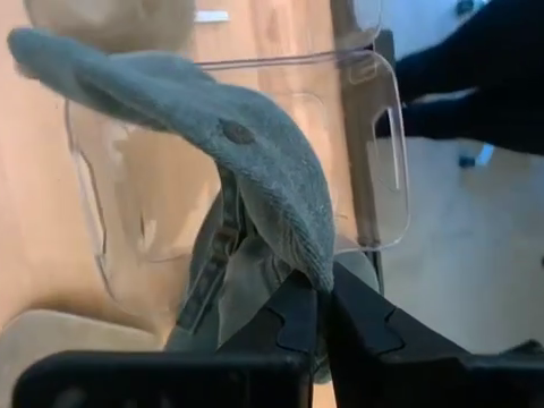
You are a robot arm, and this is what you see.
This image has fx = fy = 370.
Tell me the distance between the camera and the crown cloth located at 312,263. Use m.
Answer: 0.086m
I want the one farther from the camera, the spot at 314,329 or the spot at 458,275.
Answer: The spot at 458,275
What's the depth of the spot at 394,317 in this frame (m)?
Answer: 0.067m
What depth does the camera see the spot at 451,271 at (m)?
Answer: 1.574m
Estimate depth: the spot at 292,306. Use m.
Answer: 0.071m
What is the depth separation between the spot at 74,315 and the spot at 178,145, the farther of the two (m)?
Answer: 0.050m
